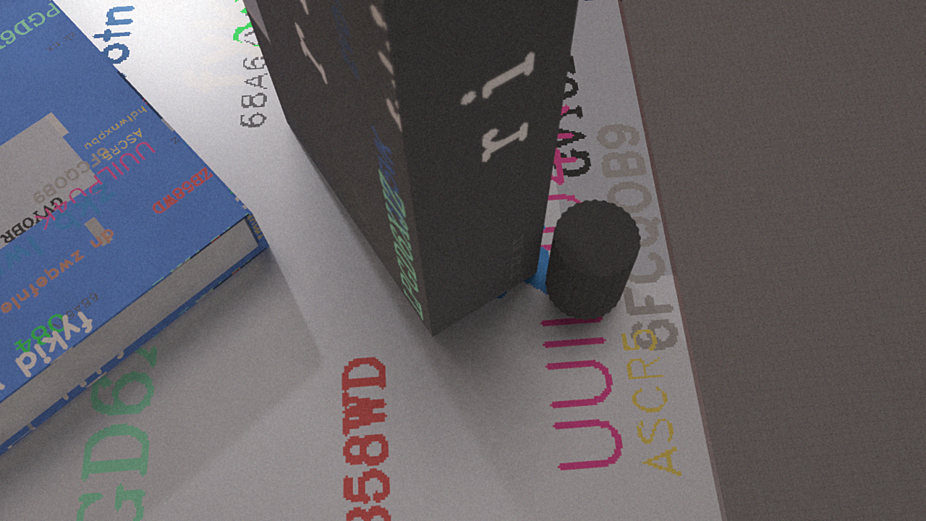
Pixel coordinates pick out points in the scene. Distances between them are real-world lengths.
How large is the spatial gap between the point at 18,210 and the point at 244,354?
0.07 metres

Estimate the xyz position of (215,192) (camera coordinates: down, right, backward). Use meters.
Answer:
(-0.019, -0.070, -0.235)

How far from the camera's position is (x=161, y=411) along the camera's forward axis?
232mm

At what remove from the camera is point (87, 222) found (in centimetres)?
23.2

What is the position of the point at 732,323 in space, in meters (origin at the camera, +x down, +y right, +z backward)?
(0.080, 0.345, -1.064)

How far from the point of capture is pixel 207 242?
22.9 cm

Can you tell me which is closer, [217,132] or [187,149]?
[187,149]

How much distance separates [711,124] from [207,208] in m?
1.07

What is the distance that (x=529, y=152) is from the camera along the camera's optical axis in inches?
7.07

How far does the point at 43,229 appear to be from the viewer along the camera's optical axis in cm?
23.1

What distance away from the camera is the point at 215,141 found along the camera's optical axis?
270mm

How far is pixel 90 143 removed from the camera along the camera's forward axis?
0.798 feet

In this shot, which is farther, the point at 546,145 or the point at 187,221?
the point at 187,221

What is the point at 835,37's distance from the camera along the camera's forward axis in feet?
4.12

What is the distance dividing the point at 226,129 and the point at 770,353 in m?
0.92

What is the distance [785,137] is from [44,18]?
1096 mm

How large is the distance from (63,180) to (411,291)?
10.6 cm

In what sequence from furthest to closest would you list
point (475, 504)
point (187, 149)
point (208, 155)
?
point (208, 155), point (187, 149), point (475, 504)

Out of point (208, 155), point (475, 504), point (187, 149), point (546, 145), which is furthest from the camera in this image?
point (208, 155)

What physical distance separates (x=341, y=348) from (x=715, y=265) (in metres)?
0.94

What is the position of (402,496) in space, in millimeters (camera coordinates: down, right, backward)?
(63, -16, -221)

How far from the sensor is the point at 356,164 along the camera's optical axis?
0.20 m
